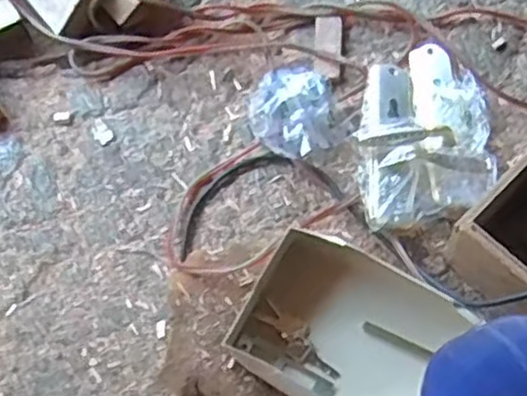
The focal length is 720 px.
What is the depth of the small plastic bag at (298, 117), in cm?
76.9
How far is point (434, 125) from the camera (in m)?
0.731
